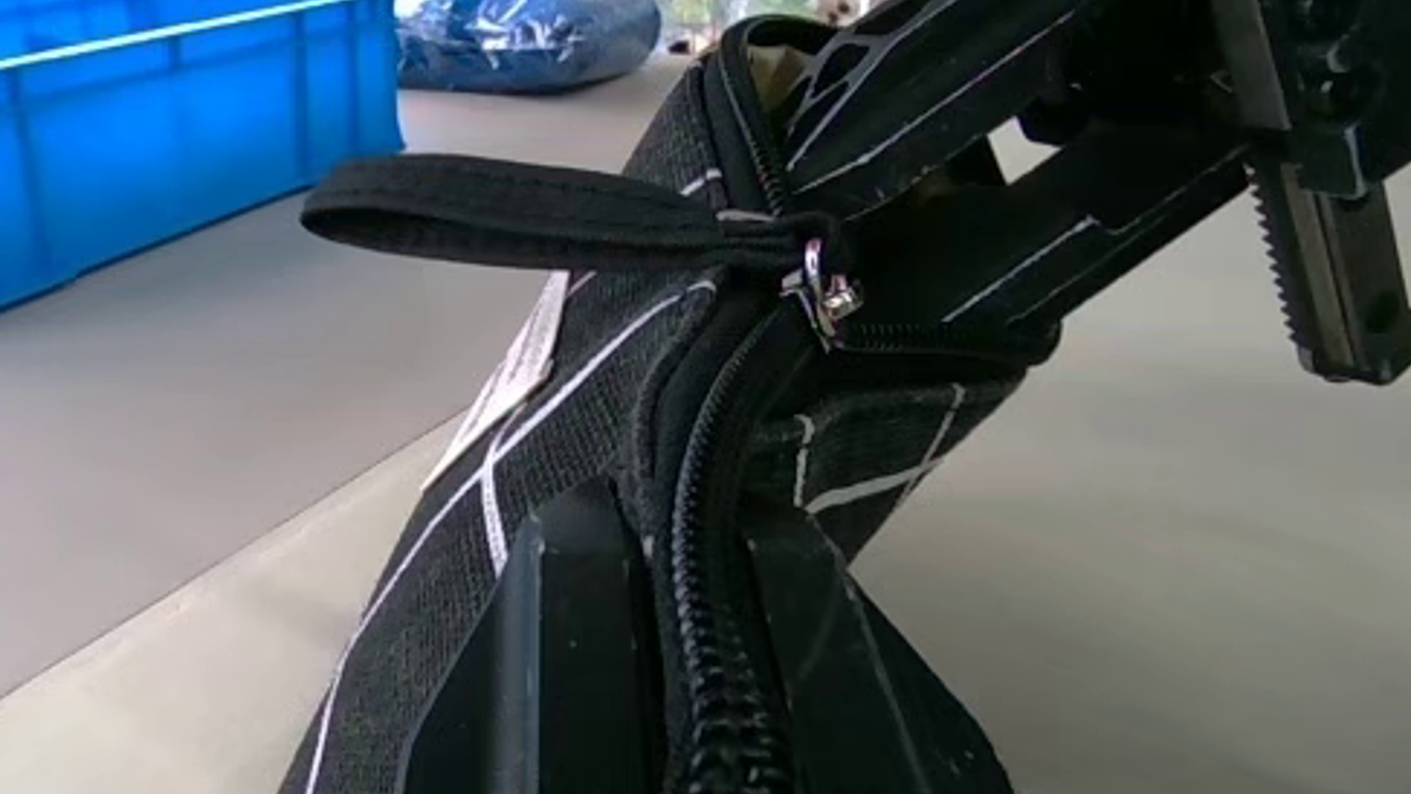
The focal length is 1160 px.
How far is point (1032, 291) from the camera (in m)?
0.121
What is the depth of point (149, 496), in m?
0.274
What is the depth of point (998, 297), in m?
0.119
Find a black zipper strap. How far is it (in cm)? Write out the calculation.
Pixel: (409, 204)
Edge pixels: (317, 191), (800, 251)
Size in the image = √((800 - 317)² + (251 - 191)²) = 487 px
Real size ≈ 4.7 cm
Distance from the camera = focal length × real size / size in the image = 1160 × 4.7 / 487 = 11.2 cm
